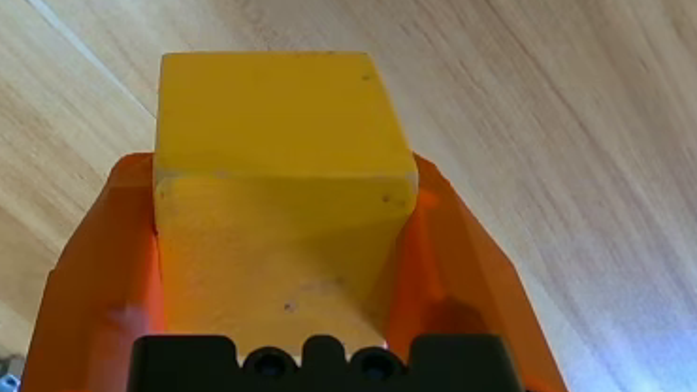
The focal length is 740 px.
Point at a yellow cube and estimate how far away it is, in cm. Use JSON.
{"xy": [287, 183], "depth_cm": 11.5}
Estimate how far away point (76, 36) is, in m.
0.21
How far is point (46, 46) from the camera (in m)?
0.21
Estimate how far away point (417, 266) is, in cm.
11.5
